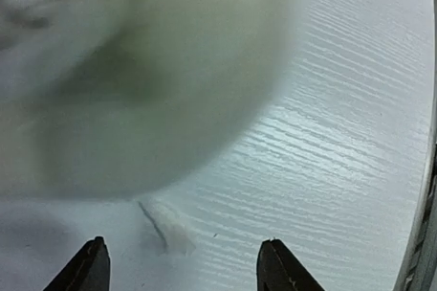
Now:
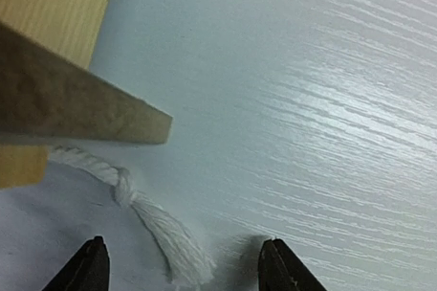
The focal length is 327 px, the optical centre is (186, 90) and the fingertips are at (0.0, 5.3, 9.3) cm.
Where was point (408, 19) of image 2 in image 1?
[333, 72]
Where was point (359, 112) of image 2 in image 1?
[294, 136]
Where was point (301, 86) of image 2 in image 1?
[255, 118]
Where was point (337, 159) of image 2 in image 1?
[278, 168]
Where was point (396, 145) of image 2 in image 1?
[319, 159]
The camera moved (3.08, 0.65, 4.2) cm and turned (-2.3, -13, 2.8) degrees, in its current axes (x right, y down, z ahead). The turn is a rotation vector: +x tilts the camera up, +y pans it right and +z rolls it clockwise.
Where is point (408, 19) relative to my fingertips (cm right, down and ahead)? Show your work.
Same point in image 1: (333, 72)
Lens distortion: too large to triangulate
Estimated depth ≈ 10.4 cm
Right of the camera ≈ 8.6 cm
Down from the camera ≈ -2.7 cm
Offset = (right, down, depth) - fingertips = (8.6, -2.7, 10.4) - (0.0, 5.3, 9.3) = (8.6, -8.0, 1.1) cm
Between the fingers? no
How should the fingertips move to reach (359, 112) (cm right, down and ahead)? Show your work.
Same point in image 1: (294, 136)
Lens distortion: too large to triangulate
Estimated depth ≈ 10.1 cm
Right of the camera ≈ 5.9 cm
Down from the camera ≈ 0.8 cm
Offset = (right, down, depth) - fingertips = (5.9, 0.8, 10.1) - (0.0, 5.3, 9.3) = (5.9, -4.5, 0.8) cm
Between the fingers? no
